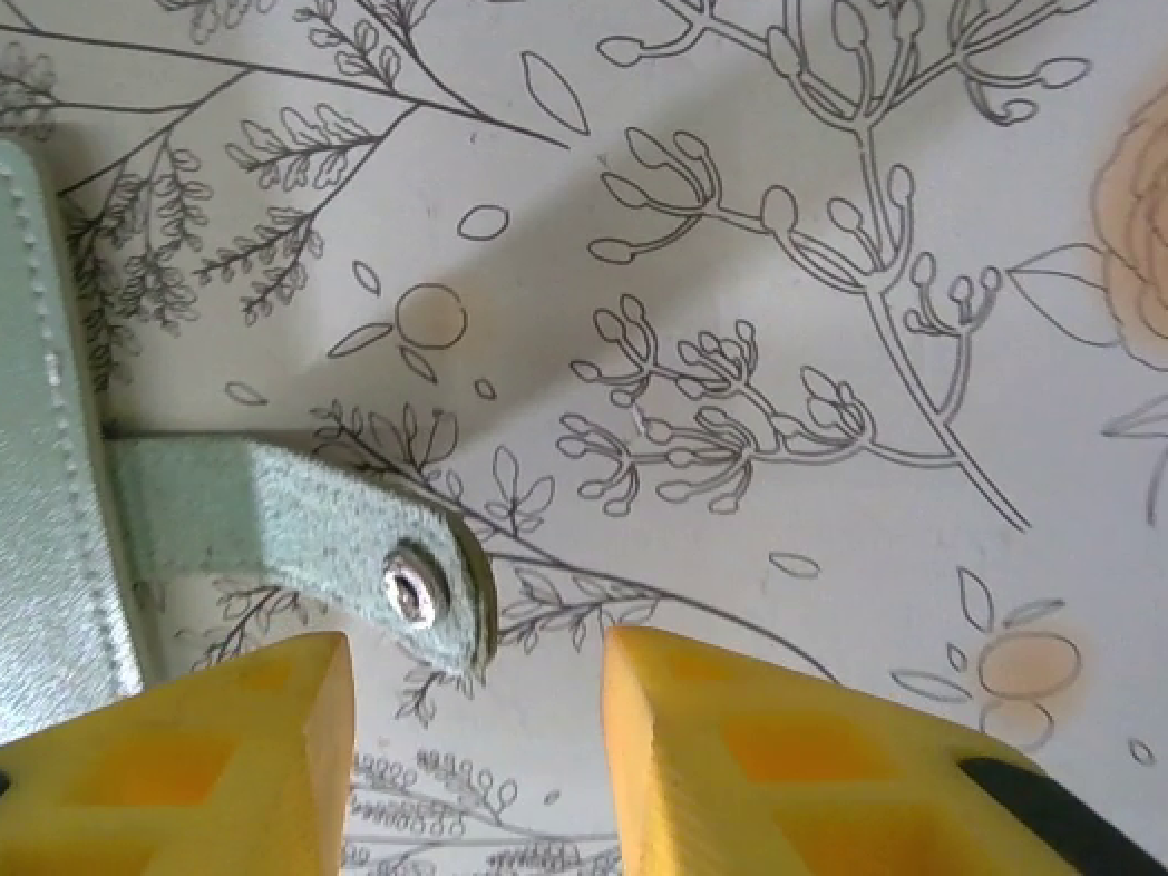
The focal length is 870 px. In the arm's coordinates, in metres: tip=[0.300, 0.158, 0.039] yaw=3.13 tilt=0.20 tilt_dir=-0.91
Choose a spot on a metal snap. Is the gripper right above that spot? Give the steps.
Metal snap: at (411, 585)
Where the gripper would land: (483, 648)
Error right in the image ≈ -0.008 m
Error up in the image ≈ 0.006 m
Image right, in the arm's axes = (cos(yaw), sin(yaw)) = (cos(3.13), sin(3.13)) = (-1.000, 0.012)
Image up, in the arm's axes = (-sin(yaw), cos(yaw)) = (-0.012, -1.000)
Move = error right * image right + error up * image up = -0.008 * (-1.000, 0.012) + 0.006 * (-0.012, -1.000) = (0.008, -0.006) m
New position = tip + move = (0.300, 0.158) + (0.008, -0.006) = (0.308, 0.152) m
Distance to move = sqrt(0.008^2 + (-0.006)^2) = 0.010 m
Lined up (within 0.02 m)? 0.010 < 0.02, so yes
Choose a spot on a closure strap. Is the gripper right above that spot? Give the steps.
Closure strap: at (284, 538)
Where the gripper would land: (483, 648)
Error right in the image ≈ -0.029 m
Error up in the image ≈ 0.002 m
Image right, in the arm's axes = (cos(yaw), sin(yaw)) = (cos(3.13), sin(3.13)) = (-1.000, 0.012)
Image up, in the arm's axes = (-sin(yaw), cos(yaw)) = (-0.012, -1.000)
Move = error right * image right + error up * image up = -0.029 * (-1.000, 0.012) + 0.002 * (-0.012, -1.000) = (0.029, -0.002) m
New position = tip + move = (0.300, 0.158) + (0.029, -0.002) = (0.329, 0.156) m
Distance to move = sqrt(0.029^2 + (-0.002)^2) = 0.029 m
Lined up (within 0.02 m)? 0.029 >= 0.02, so no
